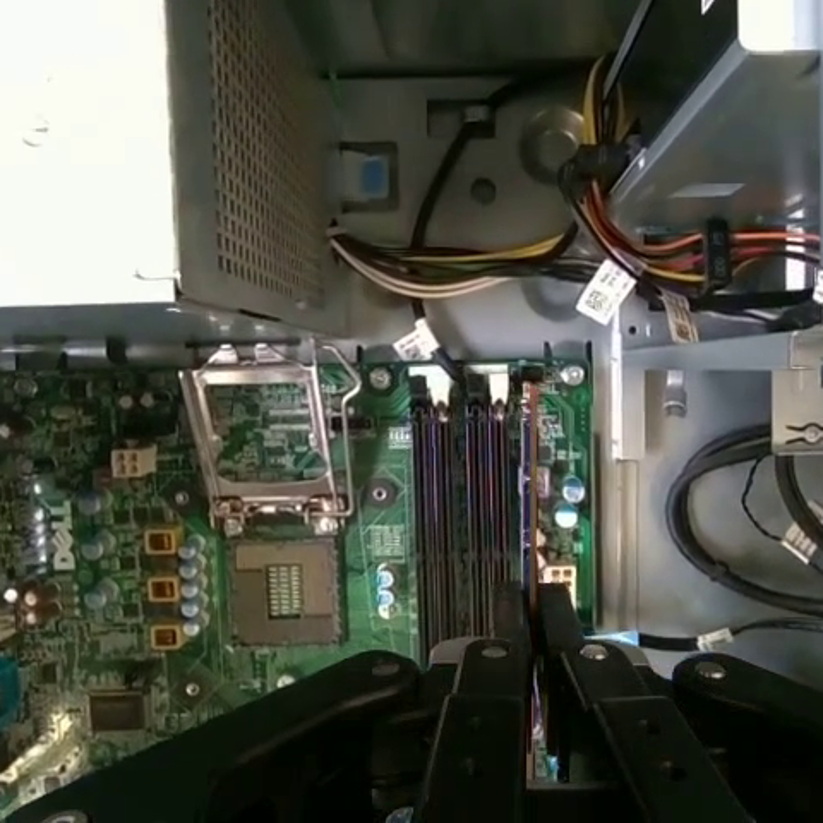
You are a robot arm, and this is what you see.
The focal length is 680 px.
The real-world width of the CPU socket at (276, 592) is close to 4.1 centimetres.
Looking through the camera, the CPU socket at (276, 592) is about 25.8 centimetres away.
